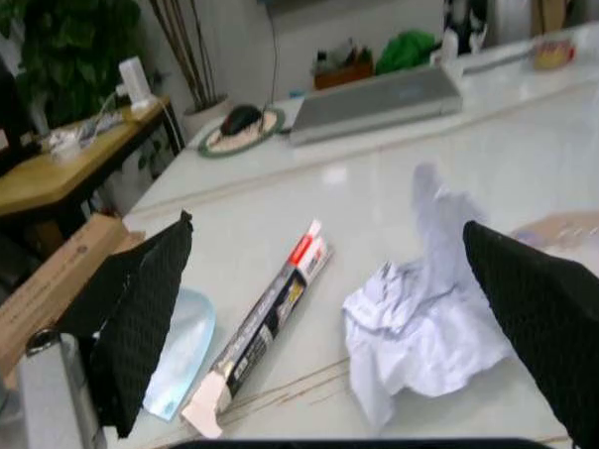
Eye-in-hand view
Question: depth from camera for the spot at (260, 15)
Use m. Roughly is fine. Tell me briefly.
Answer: The camera is 2.3 metres from the spot at (260, 15).

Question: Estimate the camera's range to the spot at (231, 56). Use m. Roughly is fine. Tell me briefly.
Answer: Maybe 2.5 metres.

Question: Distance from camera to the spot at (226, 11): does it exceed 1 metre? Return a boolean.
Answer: true

